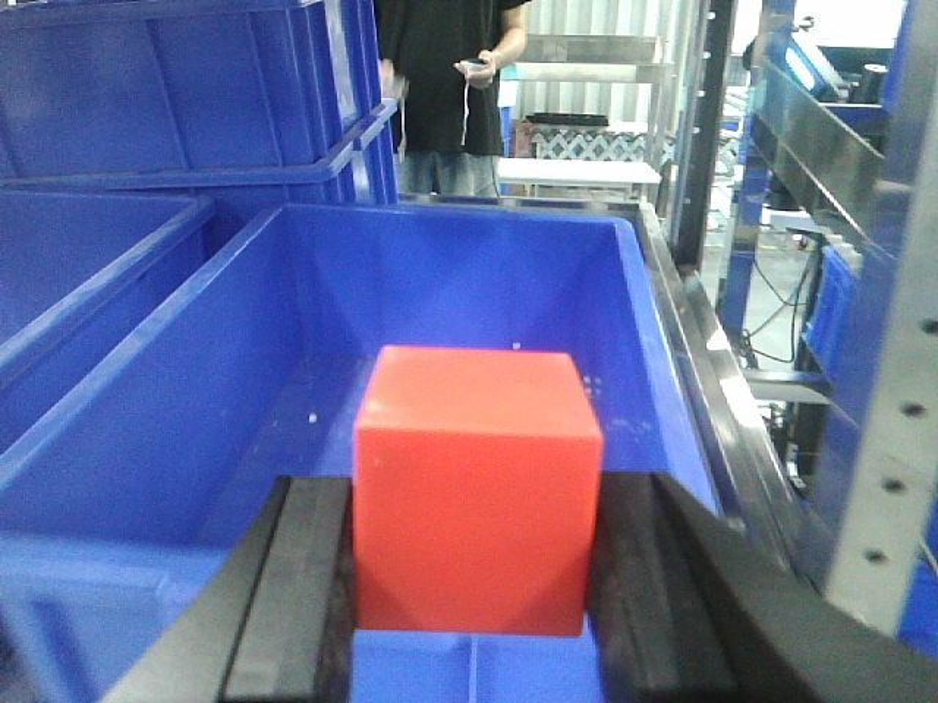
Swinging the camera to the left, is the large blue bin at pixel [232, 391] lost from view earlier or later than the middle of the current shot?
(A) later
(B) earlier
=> A
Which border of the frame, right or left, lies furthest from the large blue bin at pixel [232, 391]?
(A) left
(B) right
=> B
